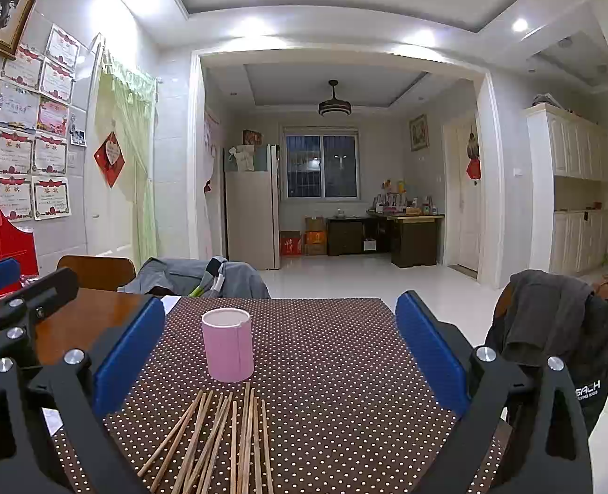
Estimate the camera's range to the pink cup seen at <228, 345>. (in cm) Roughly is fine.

The camera is 43 cm from the pink cup seen at <228, 345>.

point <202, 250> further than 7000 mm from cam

no

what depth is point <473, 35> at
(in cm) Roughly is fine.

The camera is 184 cm from point <473, 35>.

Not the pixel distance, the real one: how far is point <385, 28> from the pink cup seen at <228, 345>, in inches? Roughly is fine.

I'd say 109 in.

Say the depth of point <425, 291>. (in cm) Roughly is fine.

The depth is 284 cm.

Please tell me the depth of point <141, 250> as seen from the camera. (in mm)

About 2272 mm from the camera.

